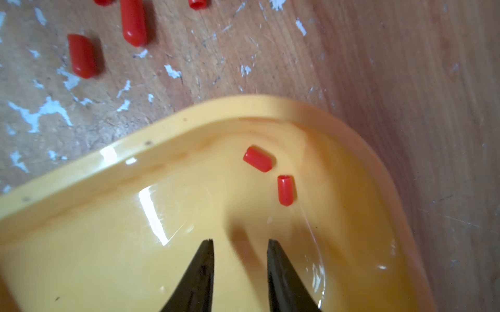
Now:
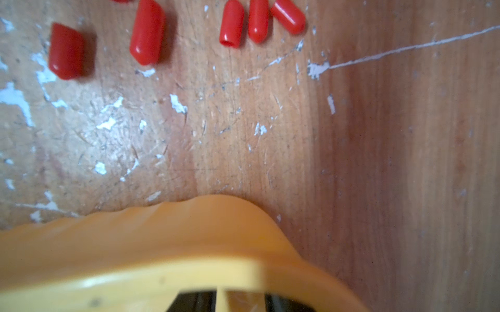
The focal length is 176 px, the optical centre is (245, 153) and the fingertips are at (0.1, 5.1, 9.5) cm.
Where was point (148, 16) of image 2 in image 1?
[129, 5]
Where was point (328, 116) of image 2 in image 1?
[301, 38]
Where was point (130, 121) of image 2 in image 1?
[140, 98]
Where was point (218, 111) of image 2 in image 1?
[206, 66]
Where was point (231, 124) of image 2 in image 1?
[220, 74]
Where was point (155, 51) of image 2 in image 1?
[143, 31]
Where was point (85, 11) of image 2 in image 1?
[84, 22]
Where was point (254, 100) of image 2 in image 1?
[232, 46]
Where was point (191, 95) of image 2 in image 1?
[181, 60]
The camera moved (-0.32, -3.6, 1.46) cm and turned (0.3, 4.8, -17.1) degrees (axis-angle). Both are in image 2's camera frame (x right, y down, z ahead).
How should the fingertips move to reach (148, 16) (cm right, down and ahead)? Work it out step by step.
Same point in image 1: (129, 5)
Lens distortion: small
With the camera's turn undone = (129, 5) rotated by (-0.3, -4.8, 17.1) degrees = (160, -32)
Shift in y = -32 - 16 = -48 px
Pixels from centre = -32 - 153 = -185 px
Depth = (focal length × move down - pixels from centre × move ahead) / shift = (176 × (-3.6) - (-185) × 1.46) / (-48) = (-633.6 - (-270.1)) / (-48) = -363.5 / (-48) = 7.6 cm
Right of the camera ≈ -4.2 cm
Down from the camera ≈ -5.5 cm
Offset = (right, down, depth) - fingertips = (-4.2, -5.5, 7.6) - (0.1, 5.1, 9.5) = (-4.3, -10.6, -1.9) cm
Between the fingers? no
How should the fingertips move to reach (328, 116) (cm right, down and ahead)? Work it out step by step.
Same point in image 1: (301, 38)
Lens distortion: small, but non-square pixels can throw off triangulation
Depth by eye ≈ 10.2 cm
Right of the camera = (x - centre x) × depth / focal length = (328 - 245) × 10.2 / 176 = 4.8 cm
Down from the camera = (y - centre y) × depth / focal length = (116 - 153) × 10.2 / 176 = -2.1 cm
Offset = (right, down, depth) - fingertips = (4.8, -2.1, 10.2) - (0.1, 5.1, 9.5) = (4.7, -7.2, 0.7) cm
Between the fingers? no
